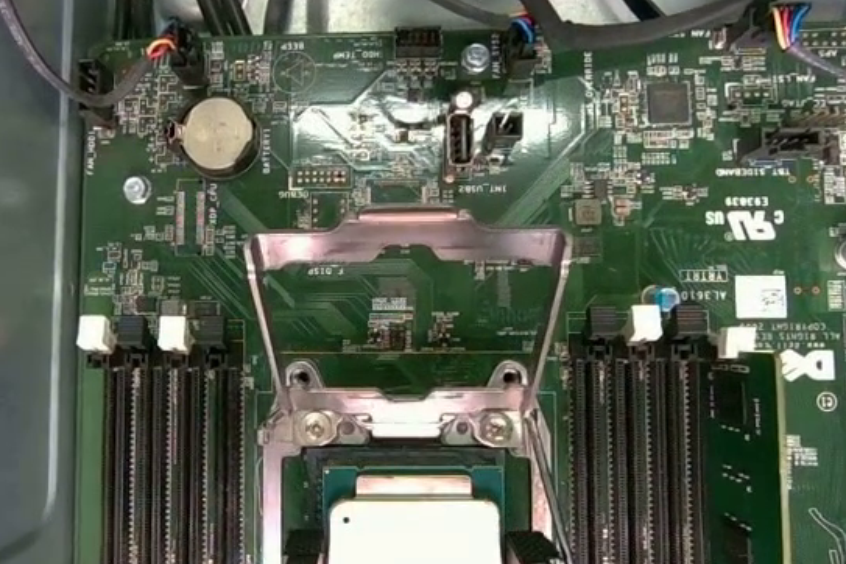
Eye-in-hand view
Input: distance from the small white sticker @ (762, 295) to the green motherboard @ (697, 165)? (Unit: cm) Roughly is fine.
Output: 4 cm
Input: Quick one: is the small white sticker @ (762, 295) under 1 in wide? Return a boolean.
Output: true
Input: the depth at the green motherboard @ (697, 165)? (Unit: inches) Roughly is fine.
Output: 7 in
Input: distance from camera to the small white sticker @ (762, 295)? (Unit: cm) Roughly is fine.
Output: 16 cm
